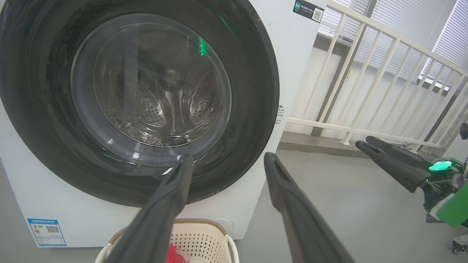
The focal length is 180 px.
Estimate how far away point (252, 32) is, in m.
0.290
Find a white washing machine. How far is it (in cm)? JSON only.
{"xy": [145, 81], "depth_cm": 35.0}
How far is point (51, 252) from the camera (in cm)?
42.7
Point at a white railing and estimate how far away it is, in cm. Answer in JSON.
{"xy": [416, 137], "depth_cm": 181.2}
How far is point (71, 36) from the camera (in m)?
0.249
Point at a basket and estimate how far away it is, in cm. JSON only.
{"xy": [200, 237], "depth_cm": 48.8}
